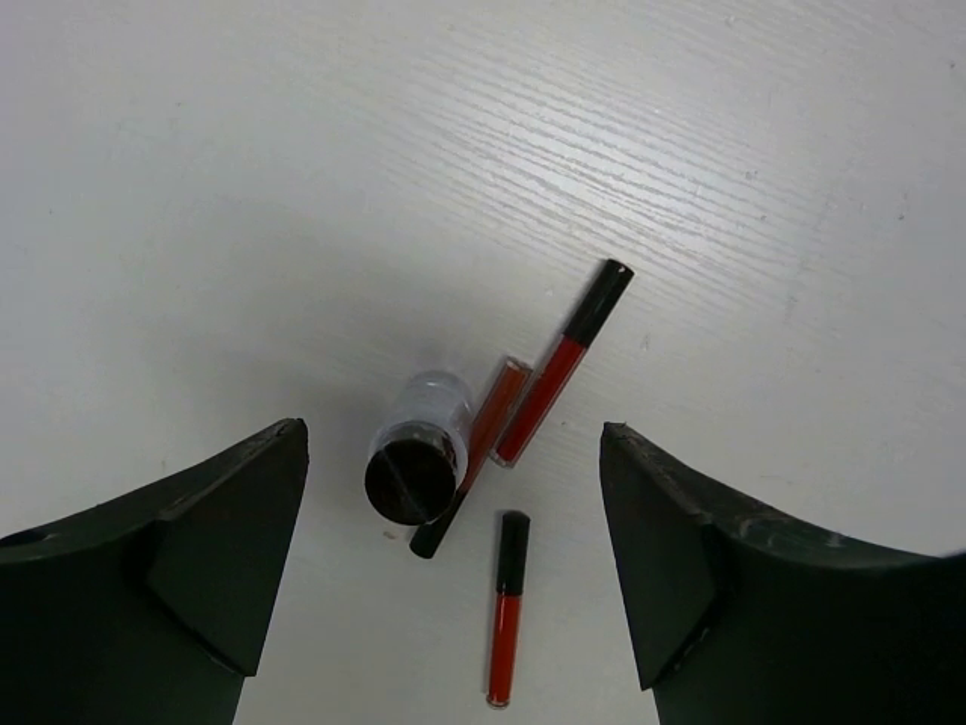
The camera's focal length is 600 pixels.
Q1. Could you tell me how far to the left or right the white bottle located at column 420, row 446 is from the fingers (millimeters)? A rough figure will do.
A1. left by 11

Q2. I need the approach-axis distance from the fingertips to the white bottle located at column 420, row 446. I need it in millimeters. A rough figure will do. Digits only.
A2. 18

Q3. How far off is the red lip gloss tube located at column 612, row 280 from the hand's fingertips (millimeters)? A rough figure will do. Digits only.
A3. 134

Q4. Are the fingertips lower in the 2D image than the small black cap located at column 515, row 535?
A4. no

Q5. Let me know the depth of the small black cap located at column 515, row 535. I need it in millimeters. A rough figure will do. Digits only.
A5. 281

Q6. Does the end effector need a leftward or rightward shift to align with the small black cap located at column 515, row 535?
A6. right

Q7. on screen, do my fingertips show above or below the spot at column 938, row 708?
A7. above

